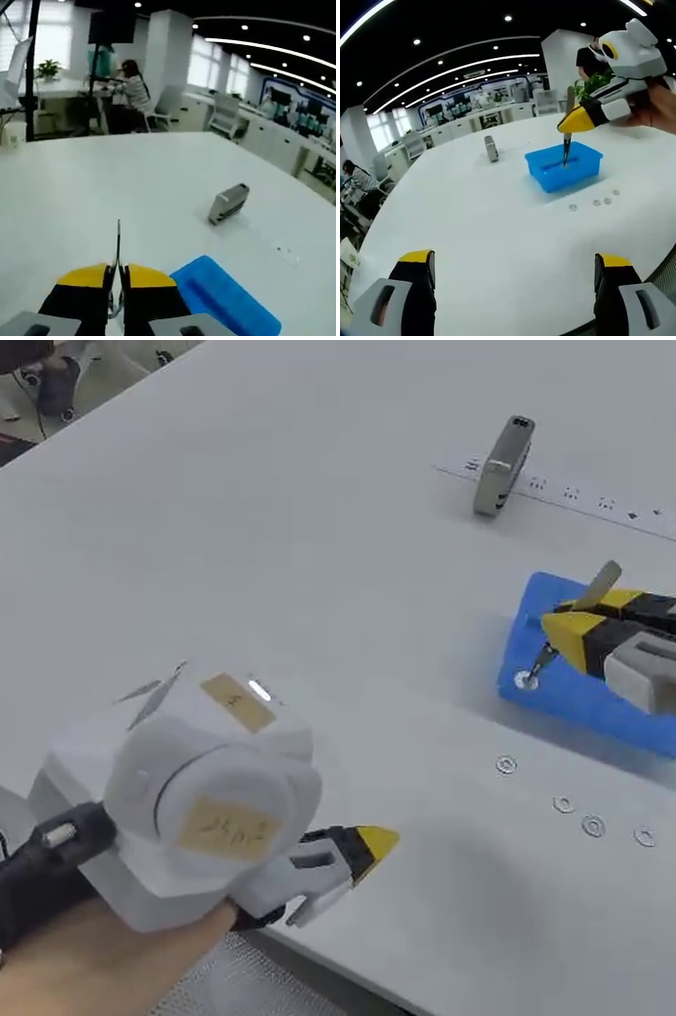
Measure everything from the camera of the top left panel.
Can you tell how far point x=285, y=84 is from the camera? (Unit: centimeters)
Roughly 489.1 centimeters.
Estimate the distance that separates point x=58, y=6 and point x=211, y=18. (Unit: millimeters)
Roughly 3210 millimeters.
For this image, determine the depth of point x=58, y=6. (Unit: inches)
Roughly 113.0 inches.
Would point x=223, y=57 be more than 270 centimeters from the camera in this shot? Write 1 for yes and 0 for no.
1
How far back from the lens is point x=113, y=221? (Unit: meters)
Roughly 0.366 meters.
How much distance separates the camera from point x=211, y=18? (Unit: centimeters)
Roughly 348.4 centimeters.
